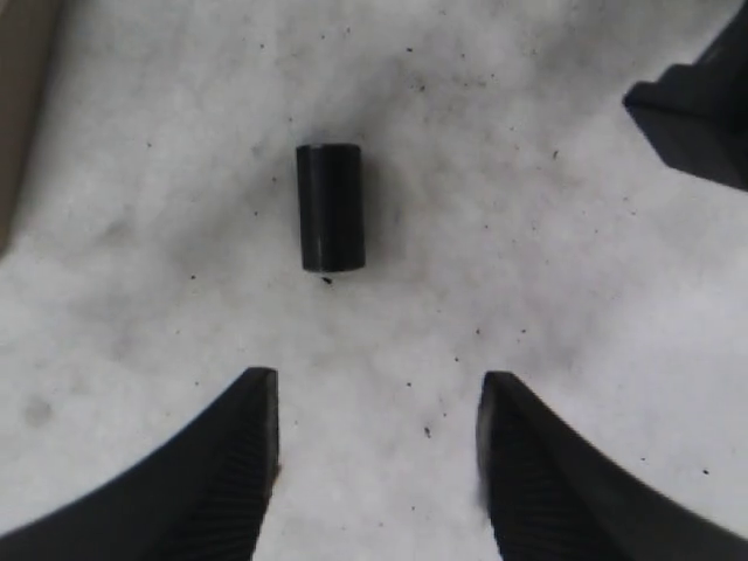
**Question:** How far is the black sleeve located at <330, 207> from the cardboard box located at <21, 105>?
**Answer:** Roughly 8.2 centimetres.

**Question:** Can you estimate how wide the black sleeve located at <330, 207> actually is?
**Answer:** I'd put it at 1.6 centimetres.

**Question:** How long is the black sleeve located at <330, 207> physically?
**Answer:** About 3.2 centimetres.

